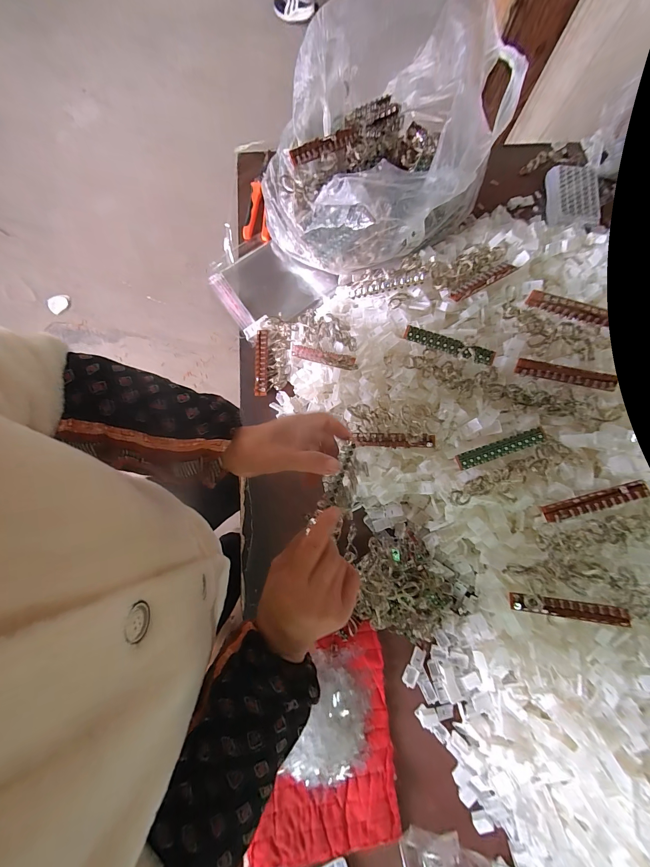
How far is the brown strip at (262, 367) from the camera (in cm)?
58.7
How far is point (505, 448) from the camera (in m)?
0.415
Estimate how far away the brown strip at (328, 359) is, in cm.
51.9
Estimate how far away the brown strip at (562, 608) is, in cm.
40.0
